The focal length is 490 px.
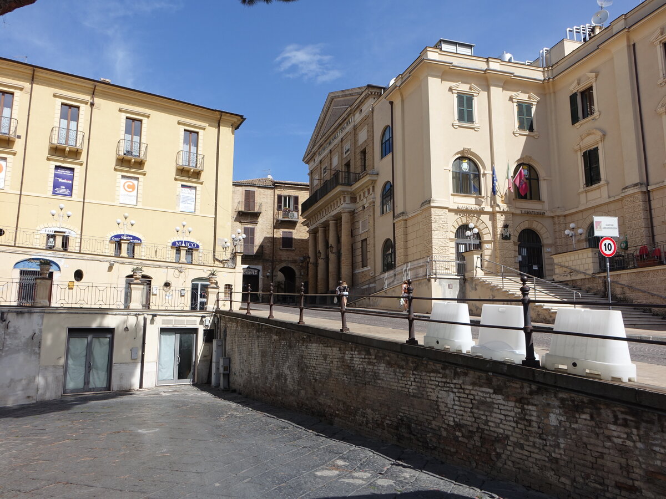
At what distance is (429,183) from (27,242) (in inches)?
732

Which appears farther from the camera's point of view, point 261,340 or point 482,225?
point 482,225

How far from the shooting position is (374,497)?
5965 mm

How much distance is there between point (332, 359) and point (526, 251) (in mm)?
17890

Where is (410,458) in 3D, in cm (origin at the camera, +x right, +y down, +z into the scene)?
(115, 308, 720)

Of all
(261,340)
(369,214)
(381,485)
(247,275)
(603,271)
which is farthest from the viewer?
(247,275)

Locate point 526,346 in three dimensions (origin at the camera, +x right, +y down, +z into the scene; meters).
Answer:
(2.38, 1.19, 6.01)

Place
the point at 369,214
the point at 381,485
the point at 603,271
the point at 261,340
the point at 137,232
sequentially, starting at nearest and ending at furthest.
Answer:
1. the point at 381,485
2. the point at 261,340
3. the point at 603,271
4. the point at 137,232
5. the point at 369,214

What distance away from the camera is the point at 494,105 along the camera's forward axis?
82.4 feet

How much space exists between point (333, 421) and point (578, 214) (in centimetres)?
1946

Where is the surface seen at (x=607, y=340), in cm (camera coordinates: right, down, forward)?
(300, 99, 537)

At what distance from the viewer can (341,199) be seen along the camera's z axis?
32.9 metres

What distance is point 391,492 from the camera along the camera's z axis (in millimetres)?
6094

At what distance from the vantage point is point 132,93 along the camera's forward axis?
24875mm

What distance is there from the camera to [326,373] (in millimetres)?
10109

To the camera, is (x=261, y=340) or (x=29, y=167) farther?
(x=29, y=167)

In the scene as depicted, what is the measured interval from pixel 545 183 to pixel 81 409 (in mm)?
22966

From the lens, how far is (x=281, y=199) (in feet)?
139

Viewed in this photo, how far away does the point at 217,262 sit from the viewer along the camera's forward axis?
25781 mm

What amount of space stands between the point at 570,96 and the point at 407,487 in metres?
24.5

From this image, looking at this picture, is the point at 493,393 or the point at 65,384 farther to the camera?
the point at 65,384

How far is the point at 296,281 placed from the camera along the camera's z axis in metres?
41.5

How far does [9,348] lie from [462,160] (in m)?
20.4
